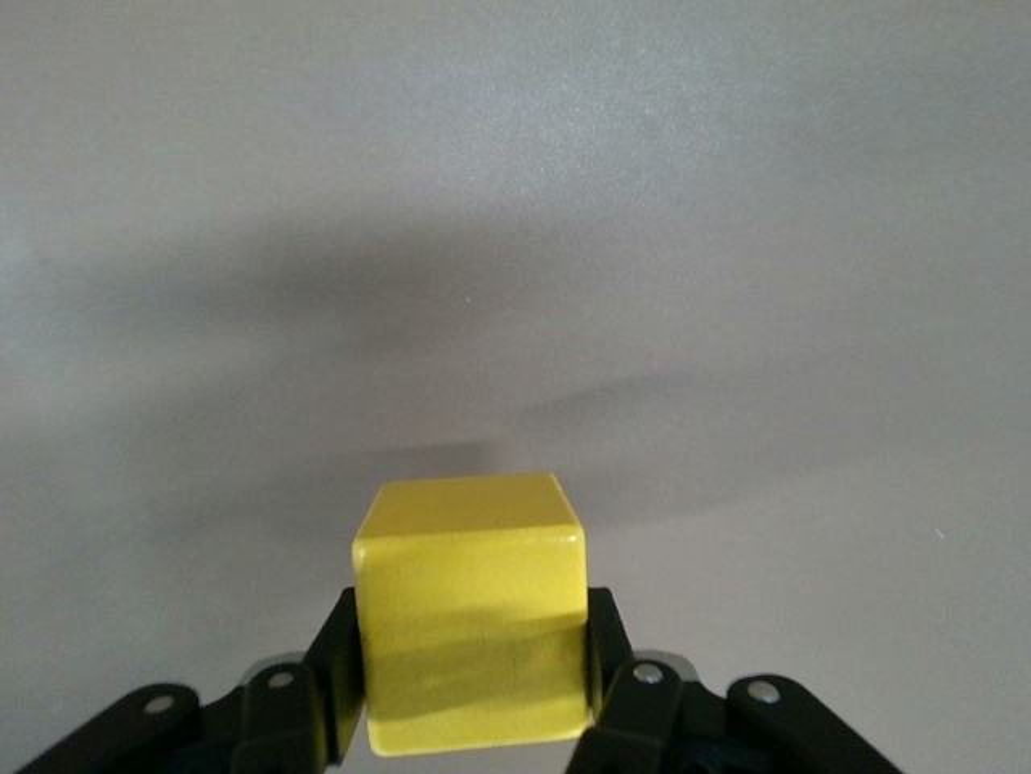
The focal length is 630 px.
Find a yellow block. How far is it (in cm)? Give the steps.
Position in the image: (471, 565)
Endpoints: (360, 622), (584, 601)
Apparent span = √((584 - 360)² + (622 - 601)²) = 225 px
True span ≈ 4.7 cm
Distance = focal length × true span / apparent span = 630 × 4.7 / 225 = 13.2 cm
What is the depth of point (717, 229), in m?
0.207
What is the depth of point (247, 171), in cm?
19.1
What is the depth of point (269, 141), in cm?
18.9
